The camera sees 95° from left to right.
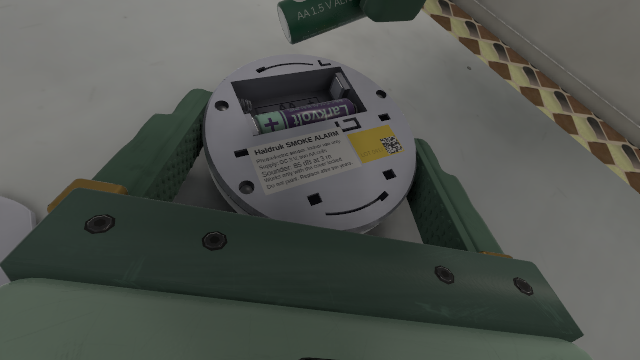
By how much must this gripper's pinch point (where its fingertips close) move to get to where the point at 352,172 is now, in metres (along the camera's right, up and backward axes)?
(0.017, -0.021, 0.024)

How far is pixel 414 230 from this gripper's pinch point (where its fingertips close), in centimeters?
8.1

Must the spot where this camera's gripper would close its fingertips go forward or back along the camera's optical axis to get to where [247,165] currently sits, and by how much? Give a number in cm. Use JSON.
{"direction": "back", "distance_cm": 3.5}

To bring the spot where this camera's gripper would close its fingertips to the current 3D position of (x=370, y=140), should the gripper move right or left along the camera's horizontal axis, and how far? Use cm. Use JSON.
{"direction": "right", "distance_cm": 2.7}

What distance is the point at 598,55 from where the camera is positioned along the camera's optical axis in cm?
153.3

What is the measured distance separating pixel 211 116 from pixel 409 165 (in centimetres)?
8.9

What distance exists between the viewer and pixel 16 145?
0.141 metres

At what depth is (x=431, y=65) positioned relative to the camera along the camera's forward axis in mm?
248

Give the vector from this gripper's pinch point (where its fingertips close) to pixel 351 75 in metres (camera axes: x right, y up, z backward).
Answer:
(0.020, 0.031, -0.004)

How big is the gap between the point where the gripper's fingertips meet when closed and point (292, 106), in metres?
0.019

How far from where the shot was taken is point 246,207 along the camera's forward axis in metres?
0.109

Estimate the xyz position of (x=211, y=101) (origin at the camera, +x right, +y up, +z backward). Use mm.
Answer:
(-46, 33, -126)

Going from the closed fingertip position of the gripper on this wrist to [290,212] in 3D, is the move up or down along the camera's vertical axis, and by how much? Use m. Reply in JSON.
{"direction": "down", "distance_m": 0.036}

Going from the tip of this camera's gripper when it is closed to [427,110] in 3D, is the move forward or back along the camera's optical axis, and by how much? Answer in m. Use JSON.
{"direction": "forward", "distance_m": 0.070}

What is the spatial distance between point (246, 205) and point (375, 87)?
0.093 m

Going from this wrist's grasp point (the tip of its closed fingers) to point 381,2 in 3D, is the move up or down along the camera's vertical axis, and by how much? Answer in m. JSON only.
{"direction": "up", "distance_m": 0.033}

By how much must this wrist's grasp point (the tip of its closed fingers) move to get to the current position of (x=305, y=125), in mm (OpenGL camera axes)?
(-3, 0, 19)

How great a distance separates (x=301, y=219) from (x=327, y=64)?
0.290 feet

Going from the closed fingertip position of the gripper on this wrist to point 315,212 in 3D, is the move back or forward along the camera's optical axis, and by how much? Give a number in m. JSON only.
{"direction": "back", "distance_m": 0.037}

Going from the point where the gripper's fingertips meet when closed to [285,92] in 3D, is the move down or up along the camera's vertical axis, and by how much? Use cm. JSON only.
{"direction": "up", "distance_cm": 2.2}
